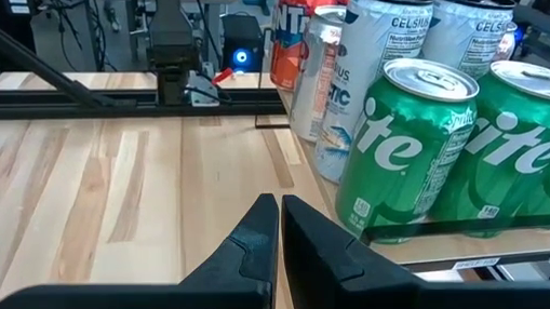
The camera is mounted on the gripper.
Is the surface at (431, 240) set back farther from the camera than the surface at (371, 107)? Yes or no?
yes

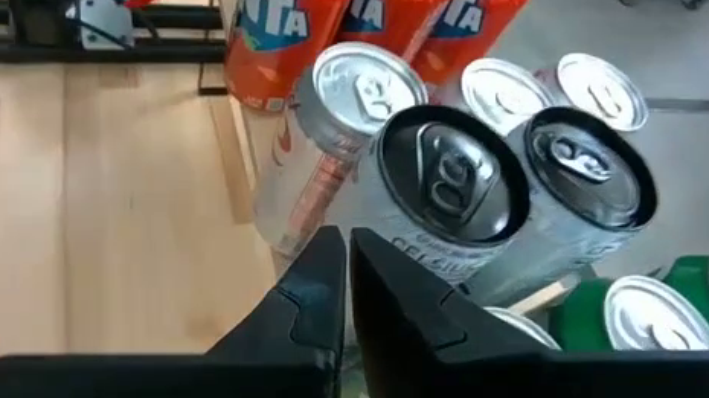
Is the surface at (308, 128) set back farther from the camera than the surface at (200, 255)? Yes or no?
no

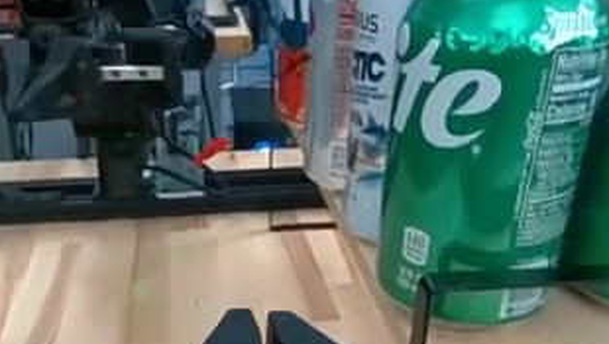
Is the surface at (431, 116) set back farther from the camera than the surface at (124, 299)? Yes or no?
no

